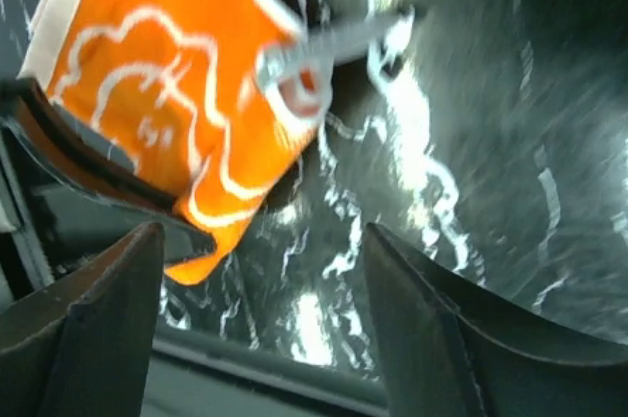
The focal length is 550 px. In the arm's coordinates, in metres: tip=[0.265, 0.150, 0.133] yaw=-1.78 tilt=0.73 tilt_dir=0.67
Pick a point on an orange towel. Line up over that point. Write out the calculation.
Orange towel: pixel (154, 23)
Going straight down, the gripper lands at: (426, 107)
Offset right in the picture ≈ -0.146 m
Offset up in the picture ≈ 0.024 m
Picture right, in the arm's axes = (cos(yaw), sin(yaw)) = (cos(-1.78), sin(-1.78)) = (-0.208, -0.978)
Picture up, in the arm's axes = (-sin(yaw), cos(yaw)) = (0.978, -0.208)
Move = offset right × picture right + offset up × picture up = -0.146 × (-0.208, -0.978) + 0.024 × (0.978, -0.208) = (0.054, 0.138) m
Target = tip + move = (0.265, 0.150) + (0.054, 0.138) = (0.319, 0.288) m
Distance to move = √(0.054² + 0.138²) = 0.148 m
Lined up before the move (within 0.02 m)? 0.148 ≥ 0.02, so no
